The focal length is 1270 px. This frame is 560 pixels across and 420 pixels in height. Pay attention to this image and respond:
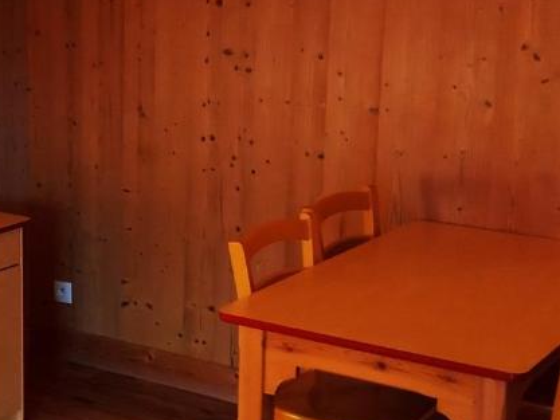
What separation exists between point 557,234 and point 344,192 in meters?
0.62

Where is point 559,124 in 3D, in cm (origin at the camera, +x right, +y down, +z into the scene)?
(79, -24, 367)

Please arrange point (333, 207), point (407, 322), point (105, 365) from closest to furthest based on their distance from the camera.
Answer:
point (407, 322) → point (333, 207) → point (105, 365)

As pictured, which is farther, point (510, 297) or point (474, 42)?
point (474, 42)

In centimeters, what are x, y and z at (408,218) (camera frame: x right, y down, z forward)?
(39, 2, 396)

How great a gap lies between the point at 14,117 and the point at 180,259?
0.82m

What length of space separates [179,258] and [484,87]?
127cm

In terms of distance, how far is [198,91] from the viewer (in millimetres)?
4259

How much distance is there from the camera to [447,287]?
3.19 meters

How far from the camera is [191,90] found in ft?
14.0

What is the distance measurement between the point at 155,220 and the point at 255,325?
1.60 metres

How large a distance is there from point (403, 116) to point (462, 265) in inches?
26.2

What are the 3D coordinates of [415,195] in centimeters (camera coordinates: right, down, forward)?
(41, -5, 393)

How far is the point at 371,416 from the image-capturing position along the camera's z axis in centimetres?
314

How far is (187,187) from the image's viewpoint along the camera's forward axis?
4359 mm

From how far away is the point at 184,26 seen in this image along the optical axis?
167 inches

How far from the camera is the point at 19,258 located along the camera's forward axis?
13.1 feet

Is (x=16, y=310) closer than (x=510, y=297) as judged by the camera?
No

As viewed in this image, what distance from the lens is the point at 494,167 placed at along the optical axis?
3787 mm

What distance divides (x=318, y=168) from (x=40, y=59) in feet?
3.87

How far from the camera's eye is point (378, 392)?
10.8 feet

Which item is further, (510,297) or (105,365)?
(105,365)

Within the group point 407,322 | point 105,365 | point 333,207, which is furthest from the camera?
point 105,365
